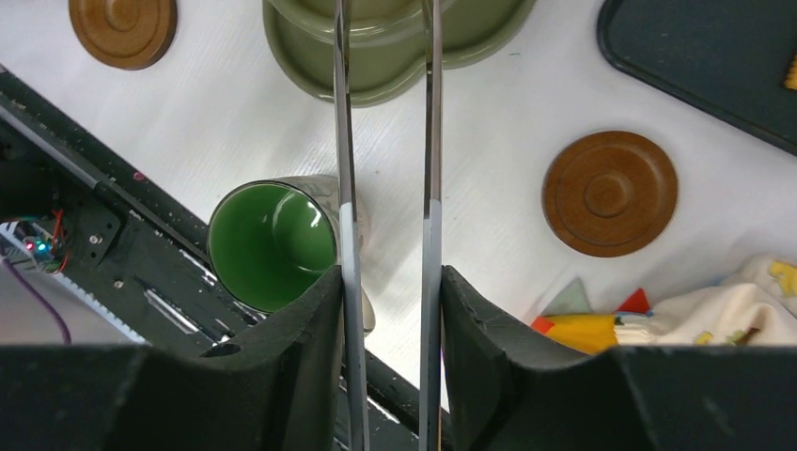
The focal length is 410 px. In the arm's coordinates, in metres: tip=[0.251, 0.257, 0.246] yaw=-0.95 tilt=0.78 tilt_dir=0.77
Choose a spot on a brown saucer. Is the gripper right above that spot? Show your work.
Brown saucer: pixel (610, 190)
Going straight down, the gripper lands at: (432, 215)
Gap right in the picture ≈ 0.153 m
Gap up in the picture ≈ 0.025 m
Picture right, in the arm's axes = (cos(yaw), sin(yaw)) = (cos(-0.95), sin(-0.95)) = (0.582, -0.813)
Picture up, in the arm's axes = (-sin(yaw), cos(yaw)) = (0.813, 0.582)
Move = gap right × picture right + gap up × picture up = 0.153 × (0.582, -0.813) + 0.025 × (0.813, 0.582) = (0.109, -0.110) m
New position = tip + move = (0.251, 0.257) + (0.109, -0.110) = (0.360, 0.147) m
Length of the move = √(0.109² + (-0.110)²) = 0.155 m
Lined up (within 0.02 m)? 0.155 ≥ 0.02, so no
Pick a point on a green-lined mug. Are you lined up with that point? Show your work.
Green-lined mug: pixel (274, 227)
Going straight down, the gripper lands at: (432, 215)
Gap right in the picture ≈ -0.152 m
Gap up in the picture ≈ -0.012 m
Picture right, in the arm's axes = (cos(yaw), sin(yaw)) = (cos(-0.95), sin(-0.95)) = (0.582, -0.813)
Picture up, in the arm's axes = (-sin(yaw), cos(yaw)) = (0.813, 0.582)
Move = gap right × picture right + gap up × picture up = -0.152 × (0.582, -0.813) + (-0.012) × (0.813, 0.582) = (-0.098, 0.117) m
New position = tip + move = (0.251, 0.257) + (-0.098, 0.117) = (0.153, 0.374) m
Length of the move = √((-0.098)² + 0.117²) = 0.153 m
Lined up (within 0.02 m)? 0.153 ≥ 0.02, so no
